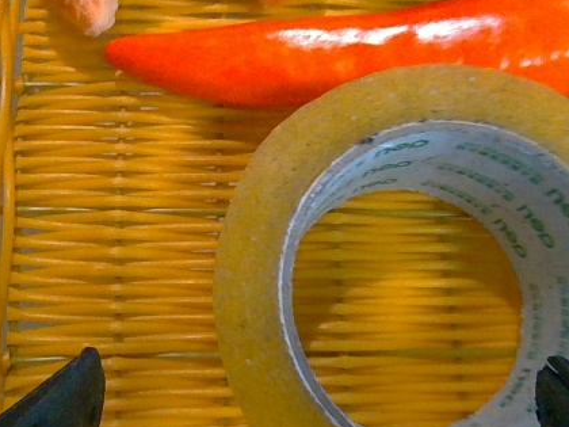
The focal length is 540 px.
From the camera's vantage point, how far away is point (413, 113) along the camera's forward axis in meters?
0.128

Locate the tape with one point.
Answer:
(320, 365)

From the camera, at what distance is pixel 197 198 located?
172mm

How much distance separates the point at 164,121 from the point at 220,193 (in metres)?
0.030

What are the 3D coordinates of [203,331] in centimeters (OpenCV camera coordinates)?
(-2.4, 3.5, 15.9)

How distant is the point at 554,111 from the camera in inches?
5.14

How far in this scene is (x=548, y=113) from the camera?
0.428ft

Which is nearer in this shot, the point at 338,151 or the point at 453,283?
the point at 338,151

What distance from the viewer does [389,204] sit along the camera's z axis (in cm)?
17.3

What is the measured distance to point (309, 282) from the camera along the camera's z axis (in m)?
0.165

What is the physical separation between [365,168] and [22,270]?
0.346 feet

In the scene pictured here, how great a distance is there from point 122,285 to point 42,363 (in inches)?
1.27

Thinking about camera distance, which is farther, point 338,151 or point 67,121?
point 67,121

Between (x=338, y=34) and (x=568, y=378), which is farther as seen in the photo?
(x=338, y=34)

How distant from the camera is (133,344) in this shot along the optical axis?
0.154 meters

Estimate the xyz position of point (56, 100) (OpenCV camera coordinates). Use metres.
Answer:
(-0.074, -0.036, 0.175)

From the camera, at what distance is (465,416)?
0.156 metres
